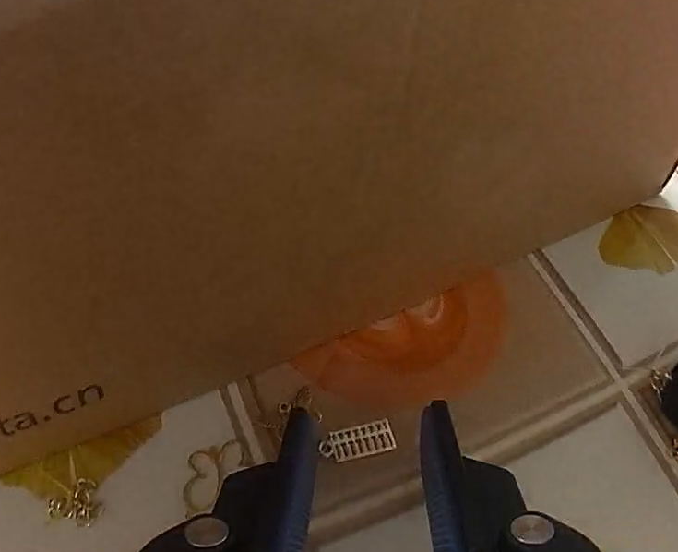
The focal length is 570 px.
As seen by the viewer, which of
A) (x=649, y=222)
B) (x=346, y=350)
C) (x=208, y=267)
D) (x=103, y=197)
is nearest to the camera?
(x=103, y=197)

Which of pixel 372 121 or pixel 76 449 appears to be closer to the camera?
pixel 372 121

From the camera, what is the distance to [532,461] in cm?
12.4

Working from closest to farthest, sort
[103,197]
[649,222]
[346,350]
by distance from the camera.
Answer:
[103,197], [346,350], [649,222]

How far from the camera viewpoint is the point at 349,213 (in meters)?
0.106

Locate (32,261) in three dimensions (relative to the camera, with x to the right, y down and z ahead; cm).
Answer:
(-4.5, -0.2, 7.5)

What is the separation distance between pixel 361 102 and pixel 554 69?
1.75 inches

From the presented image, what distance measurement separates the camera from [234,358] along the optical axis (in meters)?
0.125

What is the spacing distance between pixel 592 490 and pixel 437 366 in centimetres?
5.0

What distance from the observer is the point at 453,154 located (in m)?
0.107

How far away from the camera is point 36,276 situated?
0.255 feet

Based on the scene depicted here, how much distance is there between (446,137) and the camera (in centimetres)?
10.2

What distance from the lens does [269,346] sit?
12.8 cm

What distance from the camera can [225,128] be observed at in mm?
76

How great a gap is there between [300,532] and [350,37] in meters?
0.074

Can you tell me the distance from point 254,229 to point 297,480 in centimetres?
4.3

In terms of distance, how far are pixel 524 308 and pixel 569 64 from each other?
7.2cm

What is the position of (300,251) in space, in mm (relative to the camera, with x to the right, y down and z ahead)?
(-7, -5, 107)

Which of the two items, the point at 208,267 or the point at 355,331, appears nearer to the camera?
the point at 208,267

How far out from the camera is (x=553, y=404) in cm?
13.3

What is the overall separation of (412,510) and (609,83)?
10.6 centimetres

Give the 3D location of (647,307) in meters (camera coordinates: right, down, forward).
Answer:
(0.093, 0.009, 0.154)

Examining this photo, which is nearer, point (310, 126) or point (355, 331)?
point (310, 126)
